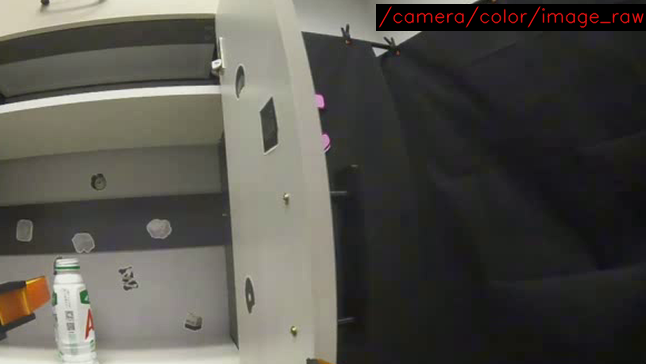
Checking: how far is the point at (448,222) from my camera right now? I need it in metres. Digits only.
1.096
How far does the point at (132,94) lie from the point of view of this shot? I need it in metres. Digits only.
0.413
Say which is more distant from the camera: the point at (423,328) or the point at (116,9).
point at (423,328)
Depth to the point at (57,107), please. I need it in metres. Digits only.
0.377
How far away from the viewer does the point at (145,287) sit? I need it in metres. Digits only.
0.664
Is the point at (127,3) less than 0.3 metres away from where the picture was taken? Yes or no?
No.
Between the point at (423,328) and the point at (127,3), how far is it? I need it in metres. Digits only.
1.243
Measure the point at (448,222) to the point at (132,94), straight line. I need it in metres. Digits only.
0.983
